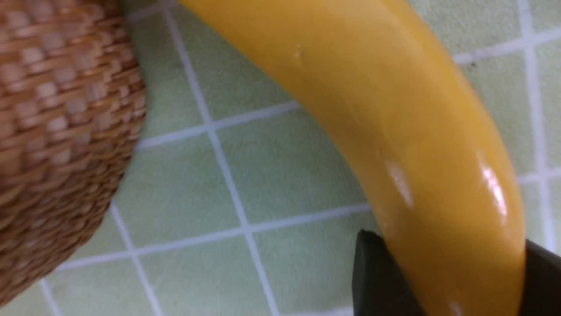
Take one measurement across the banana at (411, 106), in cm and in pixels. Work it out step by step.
Physical size ≈ 3.1 cm
Edges: (345, 159), (459, 70)
Apparent size = √((459 − 345)² + (159 − 70)²) = 145 px
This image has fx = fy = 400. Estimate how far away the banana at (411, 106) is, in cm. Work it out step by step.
Distance = focal length × physical size / apparent size = 400 × 3.1 / 145 = 8.6 cm
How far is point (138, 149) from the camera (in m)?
0.136
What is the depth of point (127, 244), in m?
0.147
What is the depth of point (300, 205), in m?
0.134
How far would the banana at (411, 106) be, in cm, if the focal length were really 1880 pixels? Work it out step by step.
Distance = focal length × physical size / apparent size = 1880 × 3.1 / 145 = 40.2 cm
